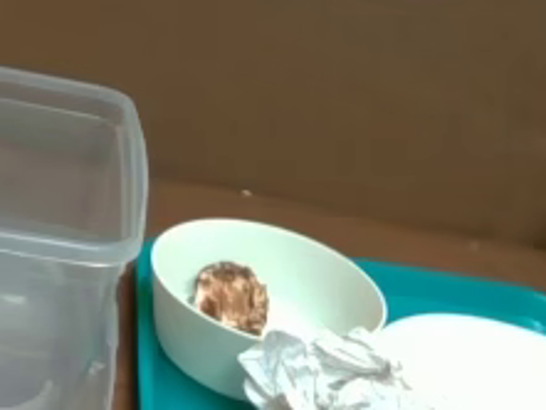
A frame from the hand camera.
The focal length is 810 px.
How far away from the viewer does the point at <144, 38> sit? In mm, please.
roughly 576 millimeters

how far behind the point at <18, 364>, depth-wise, is the point at <463, 53>? In mm, please.
roughly 315 millimeters

Tell me the distance from the camera to the point at <339, 149>. In mm, please.
roughly 634 millimeters

The point at <483, 228> — depth? In mm, please.
roughly 681 millimeters

what is distance of the point at <426, 263> to the camera
In mm, please.
roughly 610 millimeters

Compute the norm of the vector from the point at <483, 228> to the point at <339, 149>. In mm, please.
roughly 138 millimeters

Give me the depth of the point at <273, 87>. In mm, please.
roughly 605 millimeters

